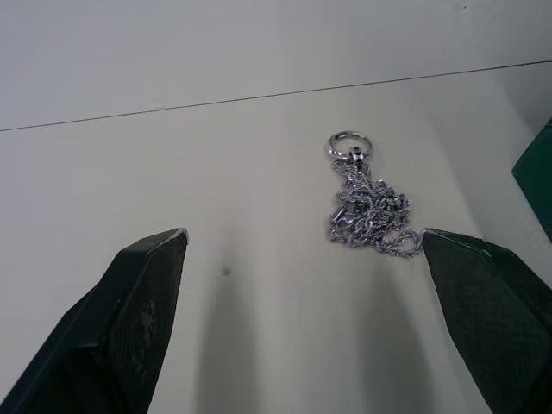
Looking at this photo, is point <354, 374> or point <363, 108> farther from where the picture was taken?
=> My answer is point <363, 108>.
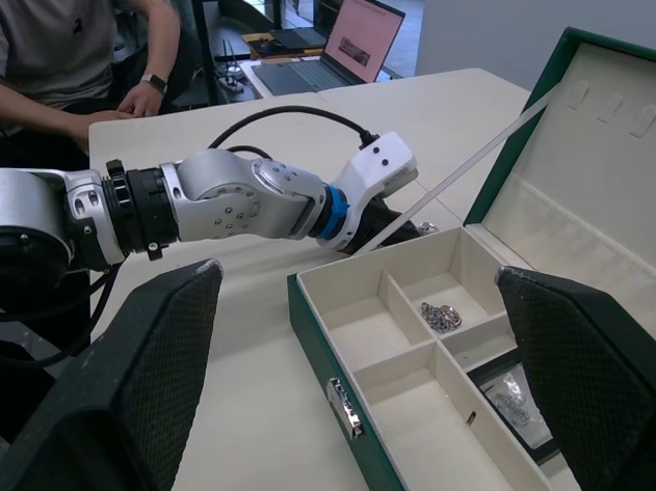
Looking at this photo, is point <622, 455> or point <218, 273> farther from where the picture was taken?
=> My answer is point <218, 273>.
